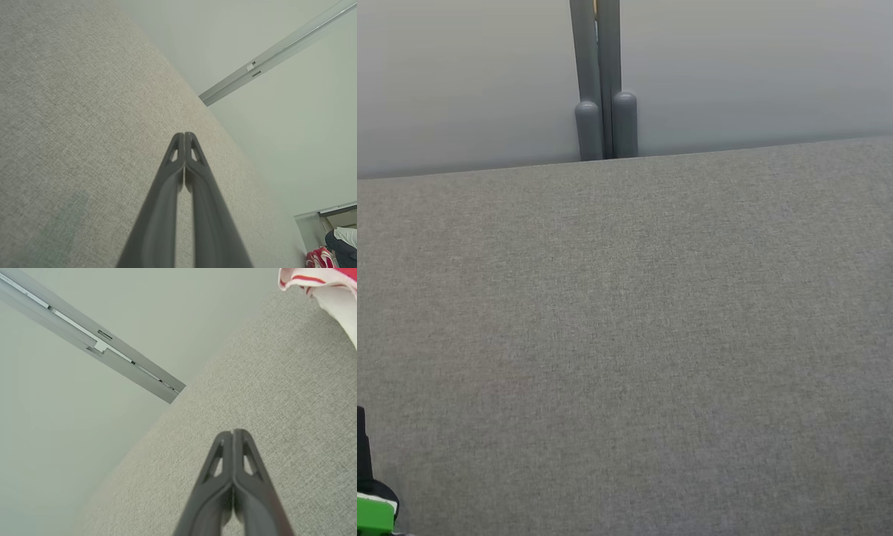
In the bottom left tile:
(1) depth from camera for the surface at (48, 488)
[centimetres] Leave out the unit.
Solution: 96.5
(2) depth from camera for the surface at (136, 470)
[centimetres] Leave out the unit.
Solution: 41.6
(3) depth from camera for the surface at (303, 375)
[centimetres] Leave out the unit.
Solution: 22.9
